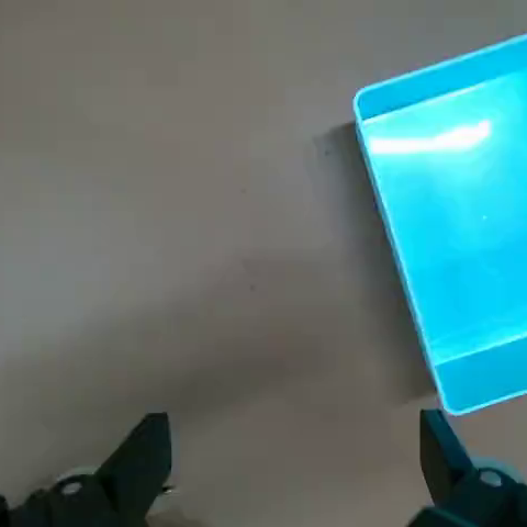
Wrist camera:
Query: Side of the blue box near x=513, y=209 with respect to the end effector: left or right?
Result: Right
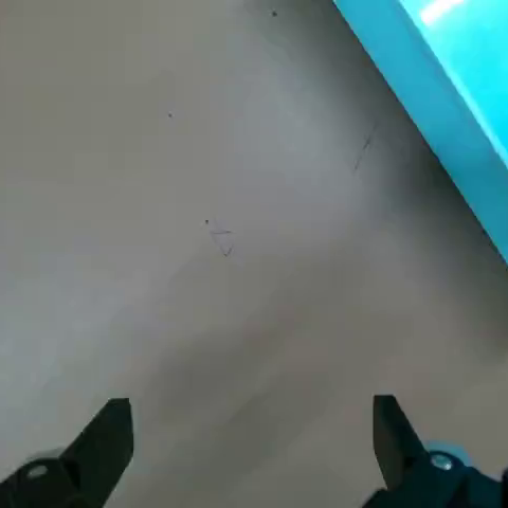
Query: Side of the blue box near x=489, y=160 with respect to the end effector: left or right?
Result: Right
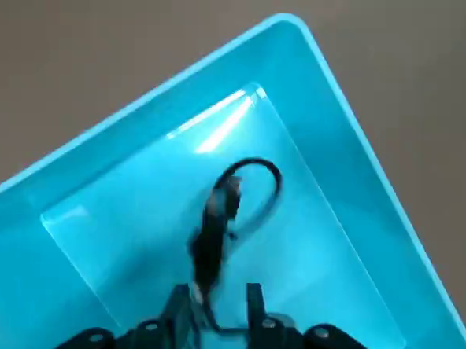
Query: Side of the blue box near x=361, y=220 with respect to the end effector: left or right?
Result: Right
